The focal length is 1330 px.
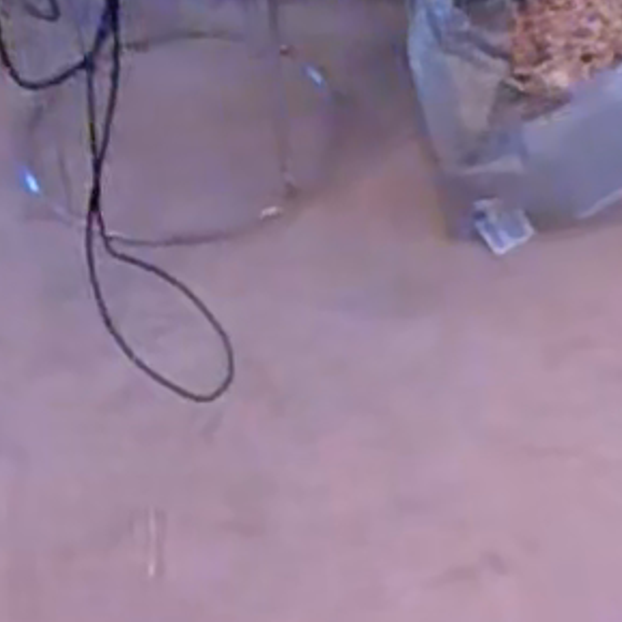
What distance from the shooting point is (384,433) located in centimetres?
119.8

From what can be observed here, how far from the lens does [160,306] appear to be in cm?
127.6

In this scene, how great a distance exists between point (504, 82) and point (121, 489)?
1.953 ft

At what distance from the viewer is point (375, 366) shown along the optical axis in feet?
4.118

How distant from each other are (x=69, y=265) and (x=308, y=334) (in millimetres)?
253

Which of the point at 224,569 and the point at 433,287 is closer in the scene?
the point at 224,569

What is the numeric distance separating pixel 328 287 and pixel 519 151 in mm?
231

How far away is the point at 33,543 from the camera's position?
115.5 centimetres

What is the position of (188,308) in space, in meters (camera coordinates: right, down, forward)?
(-0.118, -0.002, 1.276)

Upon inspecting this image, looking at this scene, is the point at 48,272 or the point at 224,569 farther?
the point at 48,272

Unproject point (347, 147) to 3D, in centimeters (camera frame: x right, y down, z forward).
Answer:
(4.0, -17.9, 145.6)

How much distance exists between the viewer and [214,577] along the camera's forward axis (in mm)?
1132

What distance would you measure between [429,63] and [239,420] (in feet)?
1.474

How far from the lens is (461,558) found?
111.4 centimetres

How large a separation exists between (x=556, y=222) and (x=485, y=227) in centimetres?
7.0

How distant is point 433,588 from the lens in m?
1.106

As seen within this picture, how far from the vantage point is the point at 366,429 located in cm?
120.4

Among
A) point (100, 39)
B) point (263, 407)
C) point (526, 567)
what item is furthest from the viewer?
point (100, 39)

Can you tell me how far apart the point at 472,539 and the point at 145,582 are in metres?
0.278

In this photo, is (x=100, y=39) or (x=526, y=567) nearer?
(x=526, y=567)

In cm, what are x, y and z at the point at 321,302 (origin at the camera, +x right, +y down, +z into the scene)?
(1.0, -0.9, 131.4)

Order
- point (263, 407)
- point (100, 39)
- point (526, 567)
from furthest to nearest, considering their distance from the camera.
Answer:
point (100, 39) → point (263, 407) → point (526, 567)

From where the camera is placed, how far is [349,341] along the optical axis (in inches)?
50.38
